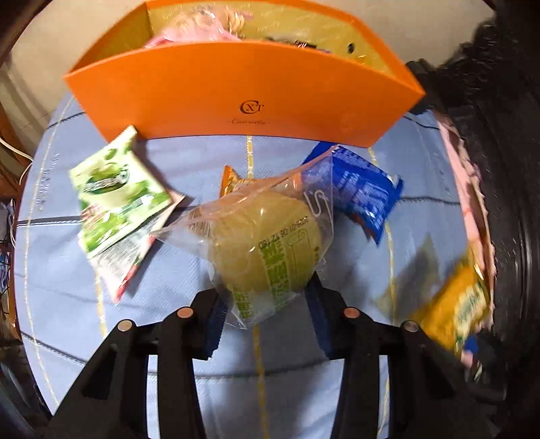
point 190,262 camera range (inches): 7
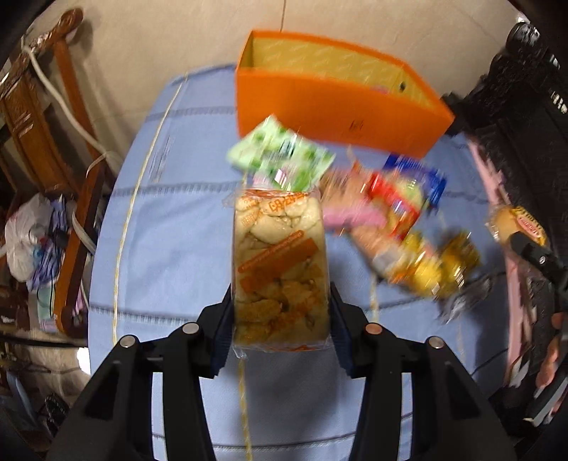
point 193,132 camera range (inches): 12
